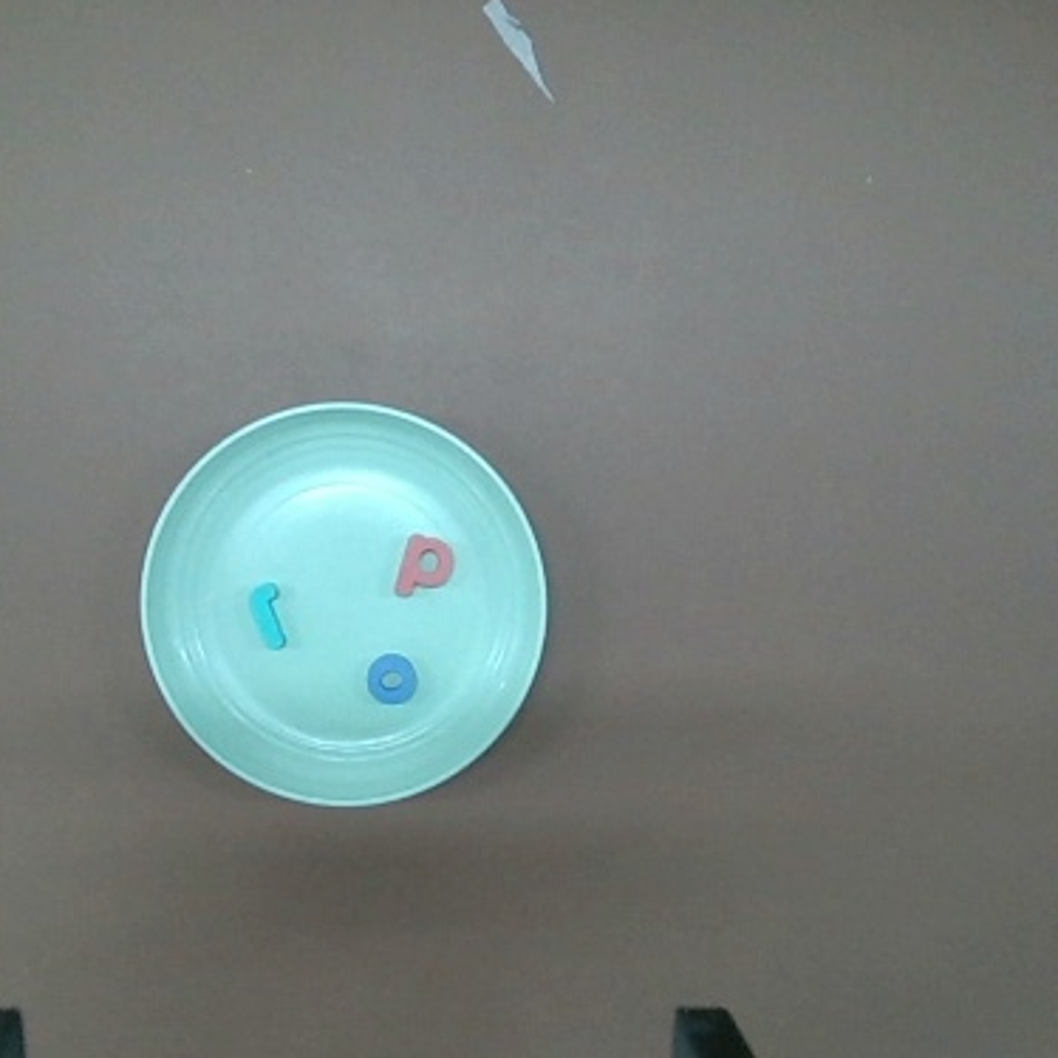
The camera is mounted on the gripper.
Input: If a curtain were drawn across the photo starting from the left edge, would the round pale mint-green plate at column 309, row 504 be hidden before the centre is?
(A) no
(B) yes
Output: B
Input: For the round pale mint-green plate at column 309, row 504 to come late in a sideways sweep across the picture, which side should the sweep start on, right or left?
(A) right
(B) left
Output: A
